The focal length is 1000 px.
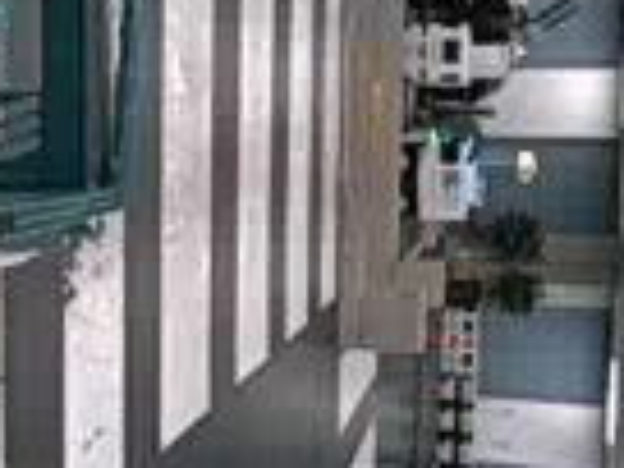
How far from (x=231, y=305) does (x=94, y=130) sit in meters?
3.63

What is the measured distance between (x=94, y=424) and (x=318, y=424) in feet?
11.59

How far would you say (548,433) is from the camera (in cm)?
1391.6

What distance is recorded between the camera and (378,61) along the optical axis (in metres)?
7.23

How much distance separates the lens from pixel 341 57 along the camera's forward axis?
6450mm

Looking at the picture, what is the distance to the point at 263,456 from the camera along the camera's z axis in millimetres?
4789

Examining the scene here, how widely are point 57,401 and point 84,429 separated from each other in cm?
19.4

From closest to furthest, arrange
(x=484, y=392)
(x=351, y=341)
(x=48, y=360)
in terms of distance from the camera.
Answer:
(x=48, y=360), (x=351, y=341), (x=484, y=392)

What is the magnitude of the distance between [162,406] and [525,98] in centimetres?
1132.1

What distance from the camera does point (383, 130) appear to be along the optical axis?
7403 mm

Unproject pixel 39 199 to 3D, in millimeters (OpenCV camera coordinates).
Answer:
(-107, -13, 377)

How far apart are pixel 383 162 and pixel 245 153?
10.862 ft

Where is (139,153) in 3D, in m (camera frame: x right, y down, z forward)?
(-0.525, -0.243, 2.965)

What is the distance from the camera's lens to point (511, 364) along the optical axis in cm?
1401.6

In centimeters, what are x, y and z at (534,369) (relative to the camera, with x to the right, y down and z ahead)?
(292.7, 182.1, 1393.3)

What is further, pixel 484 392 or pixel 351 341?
pixel 484 392

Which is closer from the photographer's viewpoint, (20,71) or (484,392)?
(20,71)

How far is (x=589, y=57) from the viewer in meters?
13.61

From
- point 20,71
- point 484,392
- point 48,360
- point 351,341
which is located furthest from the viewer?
point 484,392

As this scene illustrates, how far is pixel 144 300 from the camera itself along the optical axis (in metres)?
3.08

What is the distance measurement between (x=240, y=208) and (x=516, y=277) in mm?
10252

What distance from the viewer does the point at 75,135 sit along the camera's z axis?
0.45m
